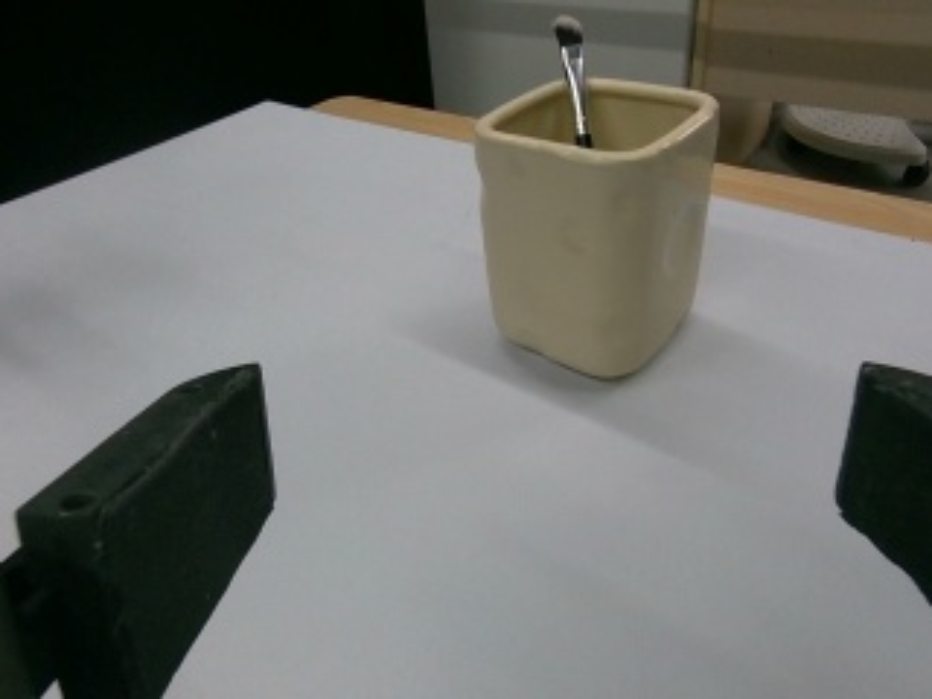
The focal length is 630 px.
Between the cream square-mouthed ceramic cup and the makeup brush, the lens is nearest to the cream square-mouthed ceramic cup.
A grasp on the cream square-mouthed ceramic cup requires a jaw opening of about 9.6 cm.
